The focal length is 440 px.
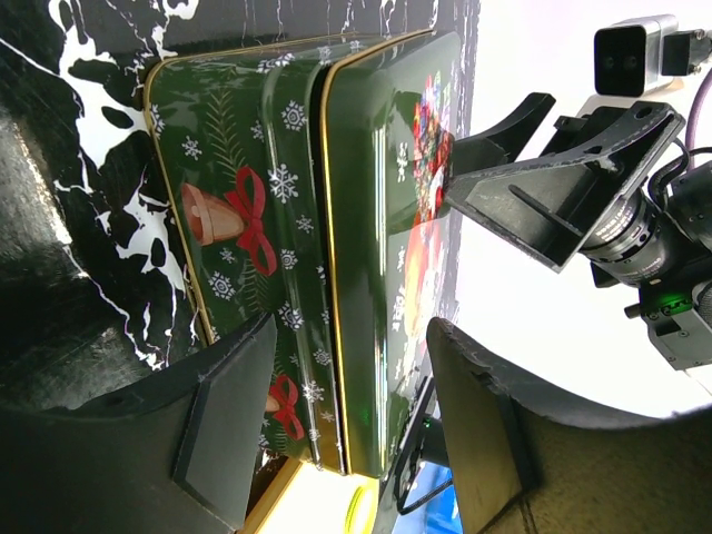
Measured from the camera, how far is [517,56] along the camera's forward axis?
632 millimetres

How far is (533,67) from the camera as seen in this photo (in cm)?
63.2

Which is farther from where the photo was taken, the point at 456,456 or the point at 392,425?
the point at 392,425

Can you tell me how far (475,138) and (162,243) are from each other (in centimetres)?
22.7

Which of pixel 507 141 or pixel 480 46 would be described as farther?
pixel 480 46

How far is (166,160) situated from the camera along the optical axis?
132 millimetres

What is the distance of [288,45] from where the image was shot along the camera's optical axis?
17.0cm

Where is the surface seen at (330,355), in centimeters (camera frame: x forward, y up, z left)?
(15.0, -2.9, 0.9)

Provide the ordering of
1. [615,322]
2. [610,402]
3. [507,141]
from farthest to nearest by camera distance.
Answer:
1. [610,402]
2. [615,322]
3. [507,141]

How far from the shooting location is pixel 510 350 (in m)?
0.884

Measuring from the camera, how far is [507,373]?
9.5 centimetres

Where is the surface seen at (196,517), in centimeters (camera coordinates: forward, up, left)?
(8.1, -4.6, 3.0)

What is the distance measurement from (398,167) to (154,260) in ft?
0.277

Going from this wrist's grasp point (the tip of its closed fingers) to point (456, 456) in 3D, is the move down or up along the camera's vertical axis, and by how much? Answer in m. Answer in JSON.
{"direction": "down", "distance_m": 0.029}

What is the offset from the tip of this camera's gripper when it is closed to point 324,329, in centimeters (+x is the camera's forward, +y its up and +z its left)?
(-0.5, 0.0, 0.9)

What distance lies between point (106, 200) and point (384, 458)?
0.137m

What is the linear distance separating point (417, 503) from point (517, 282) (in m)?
0.417

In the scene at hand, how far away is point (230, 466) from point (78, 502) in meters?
0.053

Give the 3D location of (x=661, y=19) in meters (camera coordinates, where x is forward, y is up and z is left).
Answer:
(0.248, 0.145, -0.175)

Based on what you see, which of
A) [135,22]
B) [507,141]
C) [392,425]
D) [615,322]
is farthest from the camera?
[615,322]

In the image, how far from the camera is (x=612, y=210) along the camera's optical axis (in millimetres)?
265

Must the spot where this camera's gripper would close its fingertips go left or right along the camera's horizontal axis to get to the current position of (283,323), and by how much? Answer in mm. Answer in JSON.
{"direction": "left", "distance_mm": 24}

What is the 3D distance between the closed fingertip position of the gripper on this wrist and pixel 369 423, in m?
0.041

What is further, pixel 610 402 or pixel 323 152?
pixel 610 402

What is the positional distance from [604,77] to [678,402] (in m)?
0.749

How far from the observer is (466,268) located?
2.691 ft

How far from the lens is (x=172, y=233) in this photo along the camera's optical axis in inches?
5.78
